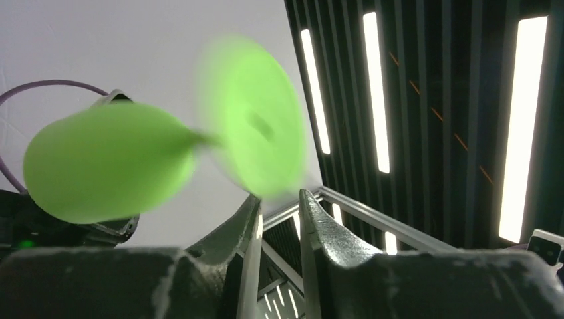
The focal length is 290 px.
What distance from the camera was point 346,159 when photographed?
2.545 m

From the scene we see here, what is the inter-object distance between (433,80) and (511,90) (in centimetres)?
39.2

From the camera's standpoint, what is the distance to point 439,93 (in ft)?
5.467

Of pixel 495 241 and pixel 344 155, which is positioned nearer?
pixel 495 241

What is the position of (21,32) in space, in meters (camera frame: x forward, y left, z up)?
(0.540, 0.501, 0.241)

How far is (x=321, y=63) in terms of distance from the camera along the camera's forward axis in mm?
2349

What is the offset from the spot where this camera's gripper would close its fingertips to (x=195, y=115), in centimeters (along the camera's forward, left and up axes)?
(58.5, 23.2, 13.4)

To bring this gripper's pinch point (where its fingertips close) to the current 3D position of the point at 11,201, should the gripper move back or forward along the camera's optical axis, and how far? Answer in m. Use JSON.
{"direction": "forward", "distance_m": 0.151}

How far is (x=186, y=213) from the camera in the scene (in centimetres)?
78.4

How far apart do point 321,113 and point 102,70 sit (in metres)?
2.122

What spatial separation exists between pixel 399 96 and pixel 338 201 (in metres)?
1.227

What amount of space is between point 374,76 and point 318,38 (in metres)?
0.633

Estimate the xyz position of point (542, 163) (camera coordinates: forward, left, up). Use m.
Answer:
(1.396, -1.255, -0.016)

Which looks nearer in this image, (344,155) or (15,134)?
(15,134)

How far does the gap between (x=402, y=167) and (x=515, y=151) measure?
28.53 inches

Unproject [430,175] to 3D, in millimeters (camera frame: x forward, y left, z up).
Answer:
(1847, -930, -94)

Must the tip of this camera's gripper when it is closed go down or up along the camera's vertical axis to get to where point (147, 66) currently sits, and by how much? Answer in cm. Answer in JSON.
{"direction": "up", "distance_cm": 23.5}

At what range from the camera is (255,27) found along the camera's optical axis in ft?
2.494

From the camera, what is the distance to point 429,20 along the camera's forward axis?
5.006ft

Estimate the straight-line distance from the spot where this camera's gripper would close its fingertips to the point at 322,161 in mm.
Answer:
2752

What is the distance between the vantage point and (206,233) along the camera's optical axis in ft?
0.290

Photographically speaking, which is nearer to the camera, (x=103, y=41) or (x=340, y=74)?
(x=103, y=41)

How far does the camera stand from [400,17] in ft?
5.336

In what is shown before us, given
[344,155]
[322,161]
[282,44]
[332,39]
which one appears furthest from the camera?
[322,161]

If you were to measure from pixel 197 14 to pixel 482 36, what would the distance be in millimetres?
1334

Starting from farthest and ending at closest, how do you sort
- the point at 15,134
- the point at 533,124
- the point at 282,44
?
the point at 533,124 > the point at 282,44 > the point at 15,134

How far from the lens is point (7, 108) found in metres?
0.551
